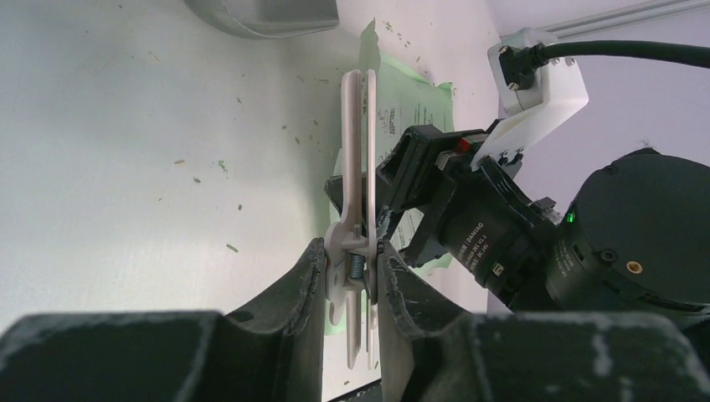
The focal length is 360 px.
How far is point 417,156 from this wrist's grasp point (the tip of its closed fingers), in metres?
0.072

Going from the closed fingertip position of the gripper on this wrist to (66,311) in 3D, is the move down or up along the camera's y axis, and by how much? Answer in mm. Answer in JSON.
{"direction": "down", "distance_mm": 36}

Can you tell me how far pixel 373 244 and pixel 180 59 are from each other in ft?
0.590

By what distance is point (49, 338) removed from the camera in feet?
0.106

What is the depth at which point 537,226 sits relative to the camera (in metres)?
0.196

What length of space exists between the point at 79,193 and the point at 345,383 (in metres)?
0.178

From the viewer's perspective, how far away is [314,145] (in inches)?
12.82

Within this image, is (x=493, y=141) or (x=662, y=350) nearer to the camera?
(x=662, y=350)

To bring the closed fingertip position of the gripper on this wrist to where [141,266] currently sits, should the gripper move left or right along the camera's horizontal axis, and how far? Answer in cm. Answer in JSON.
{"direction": "left", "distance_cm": 12.2}

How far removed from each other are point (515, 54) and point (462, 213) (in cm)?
9.0

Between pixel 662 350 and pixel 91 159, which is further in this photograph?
pixel 91 159

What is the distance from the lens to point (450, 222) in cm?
22.0

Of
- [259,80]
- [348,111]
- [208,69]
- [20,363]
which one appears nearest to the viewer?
[20,363]

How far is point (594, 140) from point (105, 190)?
2.942 ft

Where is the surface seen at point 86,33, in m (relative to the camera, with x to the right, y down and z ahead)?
(-0.138, -0.086, 0.182)

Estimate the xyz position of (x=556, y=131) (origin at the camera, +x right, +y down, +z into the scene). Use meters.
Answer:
(0.465, -0.165, 0.832)

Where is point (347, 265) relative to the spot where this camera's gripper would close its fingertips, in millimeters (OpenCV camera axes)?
(-1, 1, -41)

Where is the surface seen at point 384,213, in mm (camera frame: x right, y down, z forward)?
(17, 7, 224)

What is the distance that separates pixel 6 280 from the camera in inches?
6.26

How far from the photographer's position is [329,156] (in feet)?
1.124

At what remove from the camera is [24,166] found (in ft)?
0.536

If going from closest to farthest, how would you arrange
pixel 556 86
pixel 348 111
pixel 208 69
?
1. pixel 348 111
2. pixel 556 86
3. pixel 208 69

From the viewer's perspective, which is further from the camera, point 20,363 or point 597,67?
point 597,67

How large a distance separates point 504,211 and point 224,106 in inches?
7.66

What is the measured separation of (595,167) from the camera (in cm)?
77.5

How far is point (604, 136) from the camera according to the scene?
0.775 meters

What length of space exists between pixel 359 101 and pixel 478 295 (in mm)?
707
